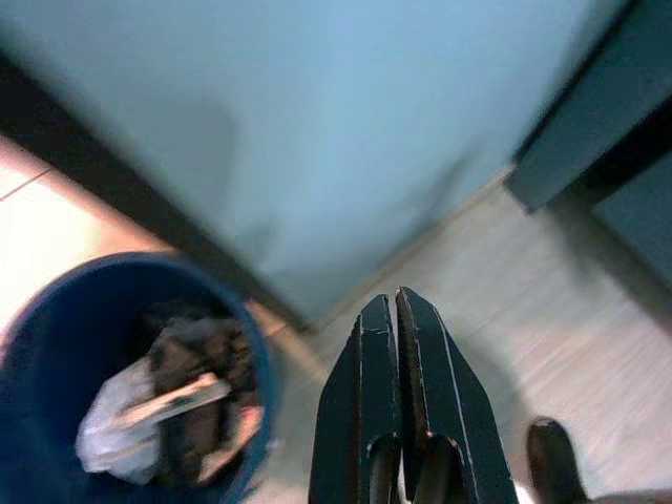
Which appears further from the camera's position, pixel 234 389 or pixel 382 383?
pixel 234 389

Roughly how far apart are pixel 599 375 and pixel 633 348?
0.07 meters

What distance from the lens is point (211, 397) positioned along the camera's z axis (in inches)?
19.96

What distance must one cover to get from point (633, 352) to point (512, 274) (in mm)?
213

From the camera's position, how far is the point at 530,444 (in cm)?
62.1

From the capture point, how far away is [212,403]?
526mm

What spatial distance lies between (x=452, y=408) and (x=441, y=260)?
0.68 meters

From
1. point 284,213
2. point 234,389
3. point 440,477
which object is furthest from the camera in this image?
point 234,389

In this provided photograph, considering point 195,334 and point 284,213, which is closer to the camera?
point 284,213

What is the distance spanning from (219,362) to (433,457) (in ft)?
1.65

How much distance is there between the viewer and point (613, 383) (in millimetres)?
650

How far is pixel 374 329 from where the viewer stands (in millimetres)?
88

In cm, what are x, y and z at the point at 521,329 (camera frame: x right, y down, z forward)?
(28.7, 12.5, 68.4)

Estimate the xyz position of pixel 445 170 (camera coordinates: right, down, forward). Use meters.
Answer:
(0.111, -0.085, 0.455)

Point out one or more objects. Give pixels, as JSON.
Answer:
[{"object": "round blue bin", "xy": [63, 316]}]

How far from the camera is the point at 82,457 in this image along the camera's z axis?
0.49 m

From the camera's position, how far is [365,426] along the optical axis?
68 millimetres

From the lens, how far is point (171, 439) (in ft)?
1.68
